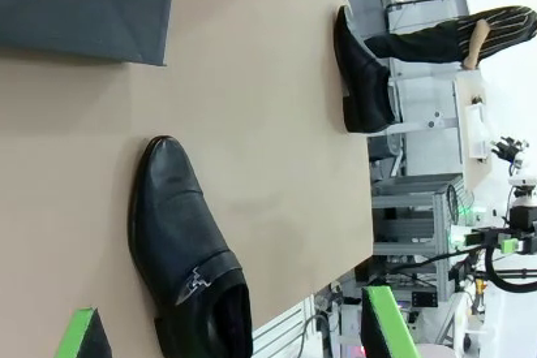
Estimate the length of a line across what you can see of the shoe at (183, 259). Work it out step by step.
True size: about 9.8 cm
Edge pixels: (140, 273), (225, 246)
Size in the image = sqrt((225 - 140)^2 + (273 - 246)^2) = 89 px
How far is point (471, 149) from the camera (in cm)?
218.2
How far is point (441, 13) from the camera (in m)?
3.676
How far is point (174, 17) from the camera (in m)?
0.569
